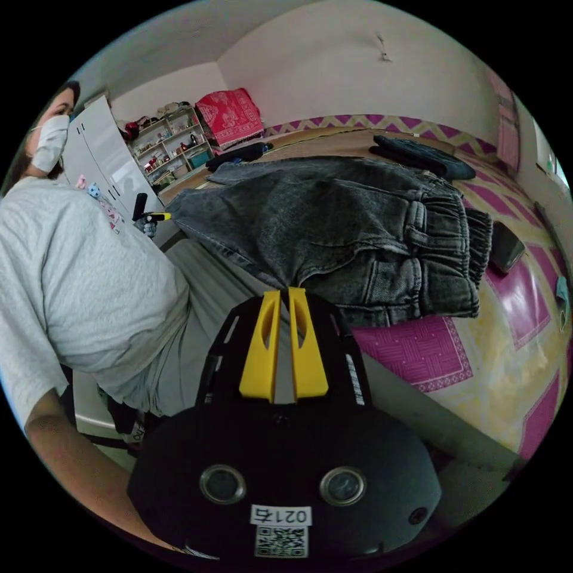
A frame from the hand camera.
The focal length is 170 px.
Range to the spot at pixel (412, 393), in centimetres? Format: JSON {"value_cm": 15.5}
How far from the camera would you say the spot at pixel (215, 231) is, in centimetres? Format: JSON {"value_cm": 47.9}
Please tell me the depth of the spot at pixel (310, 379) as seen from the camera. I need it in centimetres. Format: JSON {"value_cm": 6.3}
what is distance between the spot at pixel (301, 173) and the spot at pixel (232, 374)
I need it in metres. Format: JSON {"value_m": 0.680}
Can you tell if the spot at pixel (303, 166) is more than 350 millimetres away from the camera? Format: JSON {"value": true}
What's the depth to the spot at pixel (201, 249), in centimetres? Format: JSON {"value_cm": 43.8}
